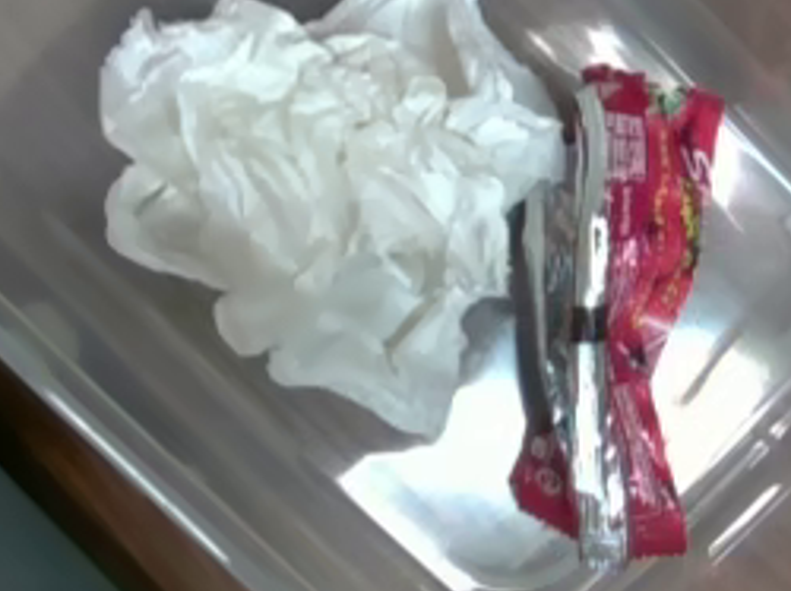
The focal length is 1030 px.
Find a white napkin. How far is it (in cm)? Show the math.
Position in the image: (340, 140)
Endpoints: (117, 46), (504, 219)
Size in the image = √((504 - 117)² + (219 - 46)²) = 424 px
Actual size ≈ 11.0 cm
Distance from the camera = focal length · actual size / size in the image = 1030 · 11.0 / 424 = 26.7 cm
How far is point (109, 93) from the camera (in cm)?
26.9
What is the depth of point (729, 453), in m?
0.317
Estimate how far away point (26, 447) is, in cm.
31.6
